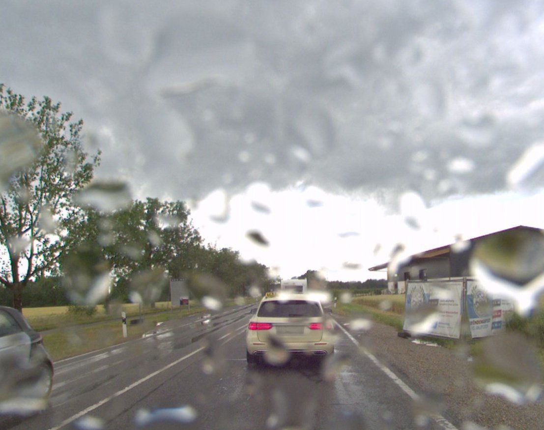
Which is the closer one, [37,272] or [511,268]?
[37,272]

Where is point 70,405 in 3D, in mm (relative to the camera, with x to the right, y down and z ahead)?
(-2871, 2675, 6584)

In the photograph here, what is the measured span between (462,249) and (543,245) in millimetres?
12678

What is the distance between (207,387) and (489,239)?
75643 millimetres

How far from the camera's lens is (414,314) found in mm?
15895

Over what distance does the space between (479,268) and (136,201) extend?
52.3 meters

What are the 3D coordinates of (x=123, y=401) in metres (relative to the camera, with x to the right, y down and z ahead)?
(-2.17, 2.69, 6.74)

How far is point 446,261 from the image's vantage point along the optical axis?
7678 centimetres

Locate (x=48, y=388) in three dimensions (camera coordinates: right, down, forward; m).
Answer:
(-3.57, 2.76, 7.46)

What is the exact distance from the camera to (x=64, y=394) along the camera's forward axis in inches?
292

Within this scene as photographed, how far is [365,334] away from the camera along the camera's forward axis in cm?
1653

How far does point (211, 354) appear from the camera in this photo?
449 inches

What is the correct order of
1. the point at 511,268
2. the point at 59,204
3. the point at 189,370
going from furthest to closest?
the point at 511,268
the point at 59,204
the point at 189,370

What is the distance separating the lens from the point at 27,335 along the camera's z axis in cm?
697

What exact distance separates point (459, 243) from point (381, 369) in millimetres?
71674

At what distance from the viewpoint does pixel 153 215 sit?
55552mm

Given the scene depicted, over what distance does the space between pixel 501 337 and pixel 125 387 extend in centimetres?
1221

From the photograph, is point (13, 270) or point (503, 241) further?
point (503, 241)

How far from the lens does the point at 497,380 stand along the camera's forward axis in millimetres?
7872

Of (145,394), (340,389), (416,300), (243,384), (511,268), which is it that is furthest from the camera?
(511,268)

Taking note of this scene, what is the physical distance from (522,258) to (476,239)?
7.94m

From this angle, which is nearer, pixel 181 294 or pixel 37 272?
pixel 37 272

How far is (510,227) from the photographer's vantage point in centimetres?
7356
